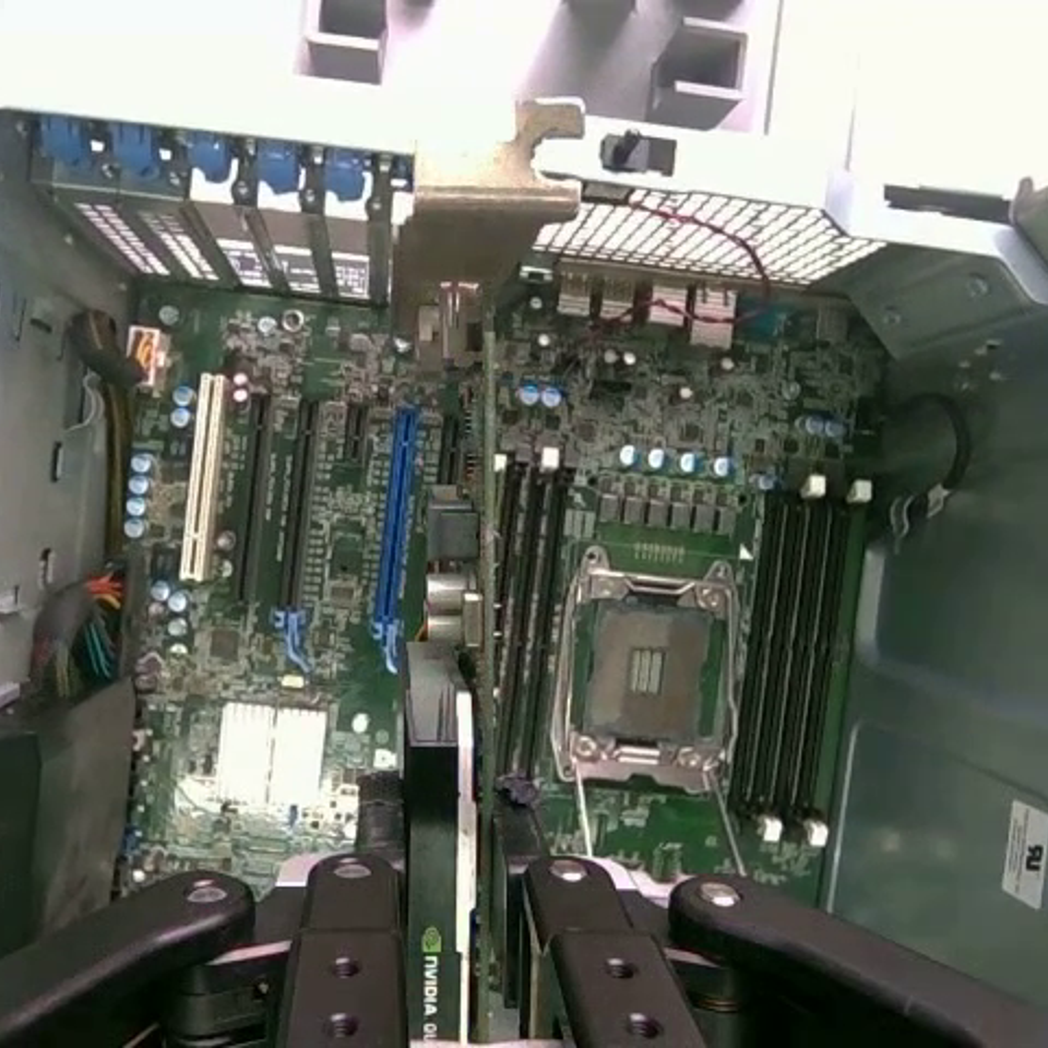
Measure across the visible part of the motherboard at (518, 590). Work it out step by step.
True size ≈ 30.4 cm
Opposite edges: (150, 585), (853, 596)
Size in the image = √((853 − 150)² + (596 − 585)²) = 703 px
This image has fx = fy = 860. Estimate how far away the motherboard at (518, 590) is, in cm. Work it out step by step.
Depth = focal length × true size ÷ size in the image = 860 × 30.4 ÷ 703 = 37.2 cm
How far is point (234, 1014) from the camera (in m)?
0.10
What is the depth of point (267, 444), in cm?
36.5
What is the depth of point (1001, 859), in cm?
27.8
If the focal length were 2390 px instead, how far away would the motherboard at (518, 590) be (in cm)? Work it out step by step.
Depth = focal length × true size ÷ size in the image = 2390 × 30.4 ÷ 703 = 103.4 cm
